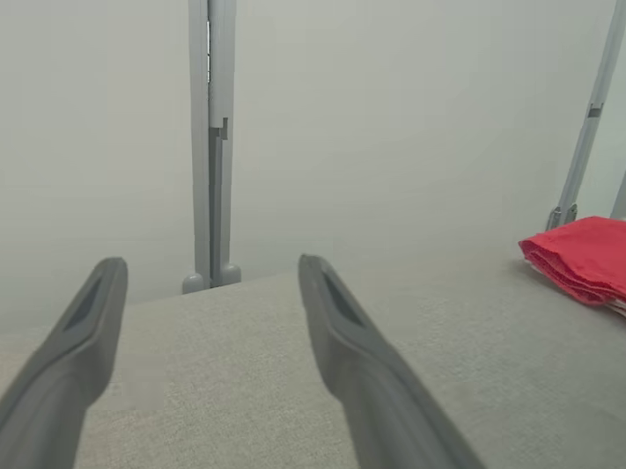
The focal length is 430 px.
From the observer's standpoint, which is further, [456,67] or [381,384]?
[456,67]

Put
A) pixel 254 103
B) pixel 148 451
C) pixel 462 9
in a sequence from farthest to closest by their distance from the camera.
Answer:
pixel 462 9 > pixel 254 103 > pixel 148 451

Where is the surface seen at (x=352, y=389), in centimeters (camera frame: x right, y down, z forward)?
(0.6, 2.6, 7.8)

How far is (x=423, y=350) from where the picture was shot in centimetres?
37.0

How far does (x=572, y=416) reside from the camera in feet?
1.060

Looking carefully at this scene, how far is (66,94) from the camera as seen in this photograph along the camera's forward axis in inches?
19.70

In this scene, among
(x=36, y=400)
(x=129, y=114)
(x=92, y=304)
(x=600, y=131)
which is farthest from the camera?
(x=600, y=131)

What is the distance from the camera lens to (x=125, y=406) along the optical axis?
274 millimetres

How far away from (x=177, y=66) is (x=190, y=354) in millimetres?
422

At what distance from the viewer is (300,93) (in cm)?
71.6

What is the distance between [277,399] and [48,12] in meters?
0.500

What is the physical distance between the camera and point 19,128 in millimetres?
479

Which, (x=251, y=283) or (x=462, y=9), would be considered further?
(x=462, y=9)

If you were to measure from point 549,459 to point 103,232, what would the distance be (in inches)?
21.80

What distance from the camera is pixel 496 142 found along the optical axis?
3.244ft

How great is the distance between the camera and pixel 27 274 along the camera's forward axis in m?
0.550

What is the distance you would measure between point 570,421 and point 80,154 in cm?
56.7

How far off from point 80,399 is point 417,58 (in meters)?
0.840

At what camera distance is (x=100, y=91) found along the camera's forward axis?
0.525m

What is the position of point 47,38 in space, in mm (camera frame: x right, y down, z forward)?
(-318, -240, 464)

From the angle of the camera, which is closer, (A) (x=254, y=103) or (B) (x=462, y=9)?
(A) (x=254, y=103)

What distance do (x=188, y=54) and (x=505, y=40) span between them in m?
0.629

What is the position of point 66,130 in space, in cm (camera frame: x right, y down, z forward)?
(-32.1, -13.6, 51.6)
